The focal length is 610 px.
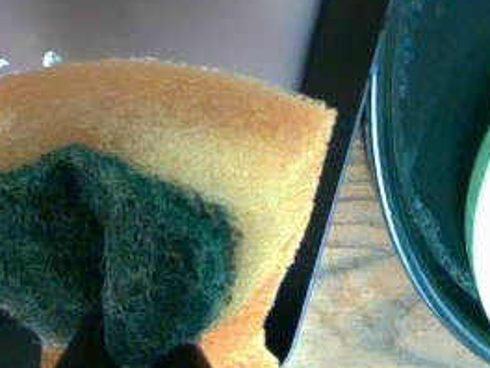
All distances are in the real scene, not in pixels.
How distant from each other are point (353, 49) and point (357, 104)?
0.75 inches

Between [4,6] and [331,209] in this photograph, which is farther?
[331,209]

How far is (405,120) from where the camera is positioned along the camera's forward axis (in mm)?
244

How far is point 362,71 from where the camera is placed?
0.21 m

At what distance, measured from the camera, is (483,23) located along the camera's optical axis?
23.6 cm

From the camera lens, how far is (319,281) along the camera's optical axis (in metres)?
0.28

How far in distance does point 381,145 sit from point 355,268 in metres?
0.06

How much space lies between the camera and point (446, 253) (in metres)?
0.28

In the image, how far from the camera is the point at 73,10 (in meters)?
0.19

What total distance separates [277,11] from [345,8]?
2.3 centimetres

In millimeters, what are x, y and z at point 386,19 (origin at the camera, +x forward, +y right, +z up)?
(203, 45, 54)

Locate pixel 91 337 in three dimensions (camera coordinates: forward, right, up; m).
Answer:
(0.081, -0.021, -0.021)

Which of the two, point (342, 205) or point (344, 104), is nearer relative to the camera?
point (344, 104)

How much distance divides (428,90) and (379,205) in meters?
0.05

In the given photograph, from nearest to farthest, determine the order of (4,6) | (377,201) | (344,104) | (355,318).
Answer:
(4,6) → (344,104) → (377,201) → (355,318)

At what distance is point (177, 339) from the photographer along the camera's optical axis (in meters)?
0.09

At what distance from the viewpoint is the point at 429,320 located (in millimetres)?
303
